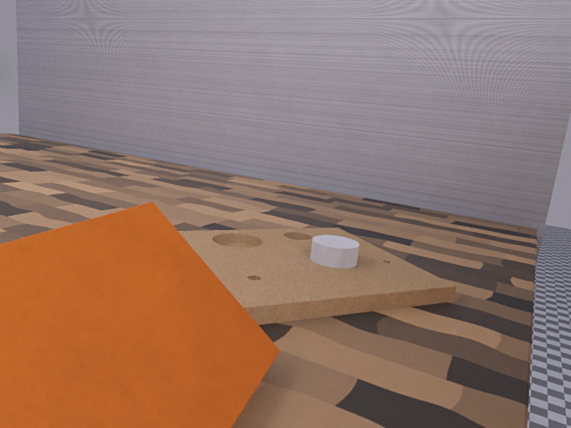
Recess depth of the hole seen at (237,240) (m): 0.011
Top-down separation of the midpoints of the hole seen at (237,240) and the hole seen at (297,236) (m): 0.075
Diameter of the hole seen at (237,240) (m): 0.052
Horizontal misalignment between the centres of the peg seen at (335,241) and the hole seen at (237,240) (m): 0.103
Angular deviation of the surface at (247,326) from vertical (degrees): 49
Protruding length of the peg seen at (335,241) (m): 0.019
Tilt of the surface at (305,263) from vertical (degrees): 90
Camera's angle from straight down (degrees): 78
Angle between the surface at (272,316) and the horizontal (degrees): 90
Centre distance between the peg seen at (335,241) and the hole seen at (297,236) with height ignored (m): 0.084
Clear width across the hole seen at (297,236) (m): 0.032
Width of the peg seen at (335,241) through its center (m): 0.045
